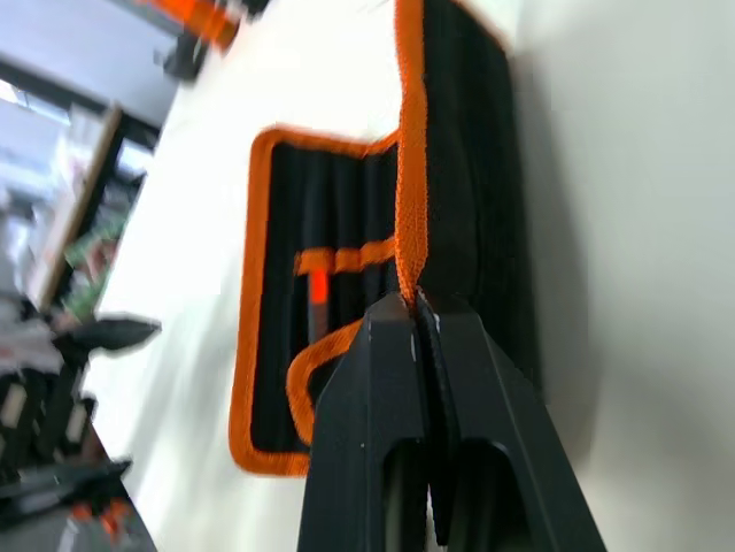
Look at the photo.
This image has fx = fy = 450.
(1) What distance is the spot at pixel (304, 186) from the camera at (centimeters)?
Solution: 22.3
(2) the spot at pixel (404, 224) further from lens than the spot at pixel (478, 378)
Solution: yes
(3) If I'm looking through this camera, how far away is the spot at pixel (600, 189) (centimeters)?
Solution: 14.8
